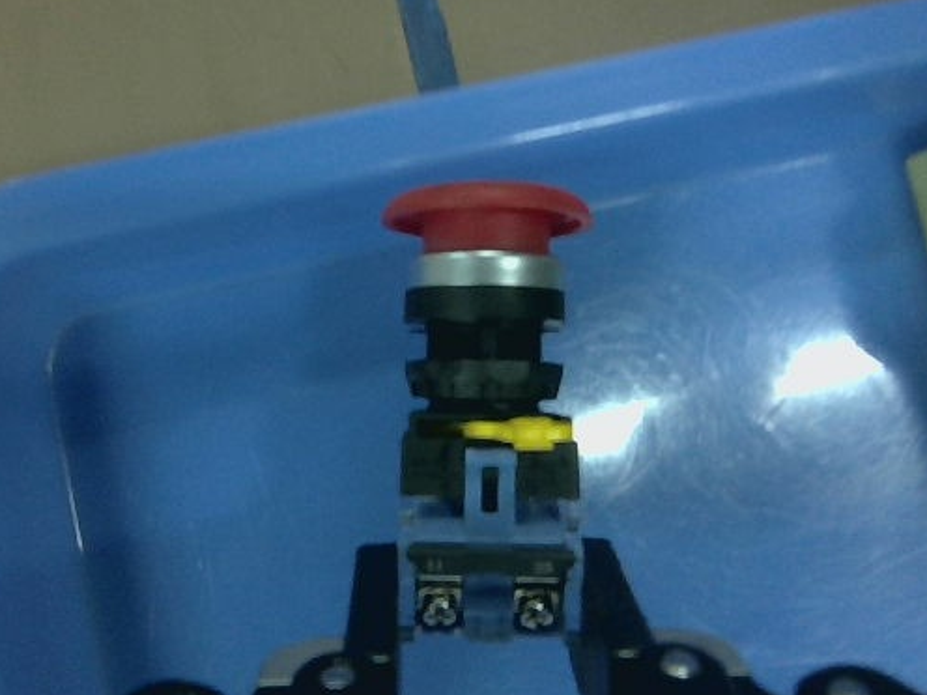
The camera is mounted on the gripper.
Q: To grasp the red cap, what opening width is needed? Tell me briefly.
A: The red cap measures 11 mm across.
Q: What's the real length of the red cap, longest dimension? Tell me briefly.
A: Along its longest axis, the red cap measures 37 mm.
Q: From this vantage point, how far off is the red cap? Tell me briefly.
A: The red cap lies at roughly 150 mm from the camera.
